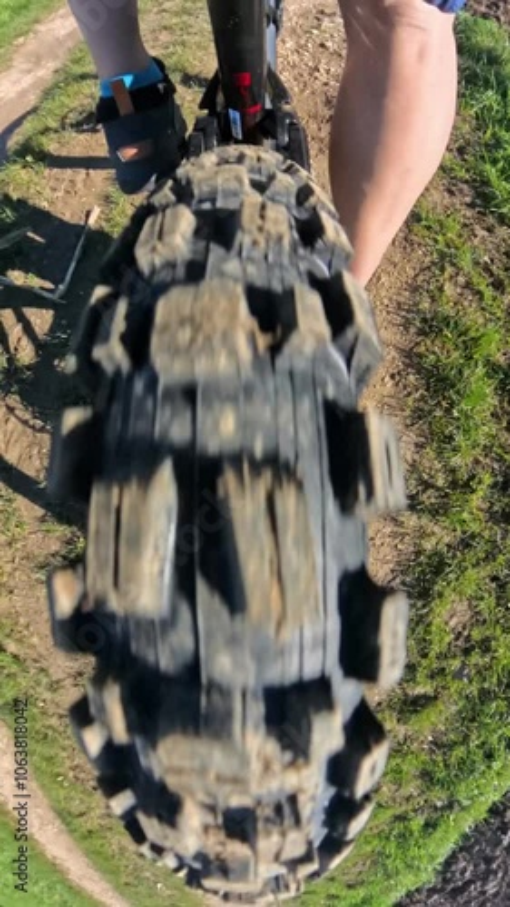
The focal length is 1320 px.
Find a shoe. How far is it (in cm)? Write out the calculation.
Location: (142, 133)
Edge pixels: (140, 191), (155, 58)
Span in pixels = √((155 − 140)² + (191 − 58)²) = 134 px
Actual span ≈ 18.0 cm
Distance = focal length × actual span ÷ span in pixels = 1320 × 18.0 ÷ 134 = 177.3 cm
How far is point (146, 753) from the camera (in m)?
1.174
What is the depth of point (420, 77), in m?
1.557
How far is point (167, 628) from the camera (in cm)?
116.4
